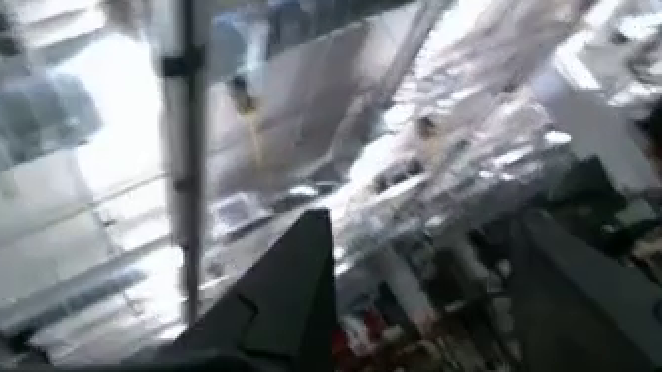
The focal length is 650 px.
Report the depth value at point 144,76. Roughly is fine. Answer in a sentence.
That's 294 cm.
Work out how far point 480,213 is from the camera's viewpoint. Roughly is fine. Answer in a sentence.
The depth is 474 cm.
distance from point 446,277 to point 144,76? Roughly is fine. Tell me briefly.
Just about 274 cm.
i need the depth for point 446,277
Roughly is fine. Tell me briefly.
Roughly 476 cm.
